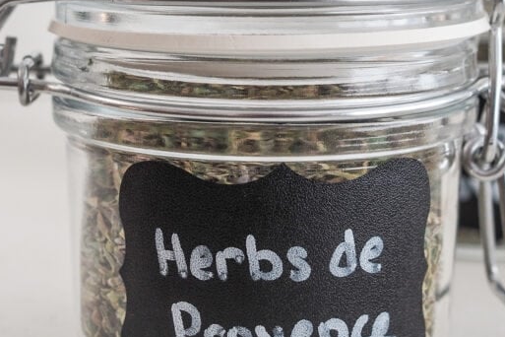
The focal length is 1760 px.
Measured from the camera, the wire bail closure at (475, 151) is 0.419m away.
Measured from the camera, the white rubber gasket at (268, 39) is 0.361m away.
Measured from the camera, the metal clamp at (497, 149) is 0.416m away.
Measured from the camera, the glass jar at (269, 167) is 0.367m away.
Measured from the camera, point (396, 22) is 0.374m away.
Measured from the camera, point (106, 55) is 0.379m away.
